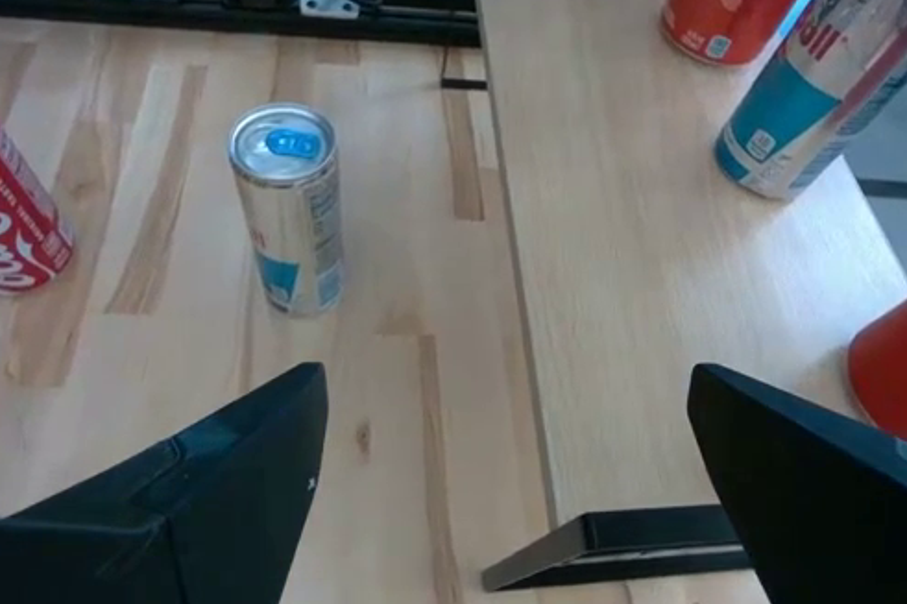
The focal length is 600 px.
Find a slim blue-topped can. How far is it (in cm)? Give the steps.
Location: (290, 207)
Endpoints: (243, 215), (339, 204)
Size in the image = sqrt((339 - 243)^2 + (215 - 204)^2) = 97 px
Actual size: about 4.9 cm
Distance from the camera = focal length * actual size / size in the image = 600 * 4.9 / 97 = 30.3 cm
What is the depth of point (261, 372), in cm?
37.0
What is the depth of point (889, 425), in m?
0.231
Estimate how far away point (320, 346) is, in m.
0.385
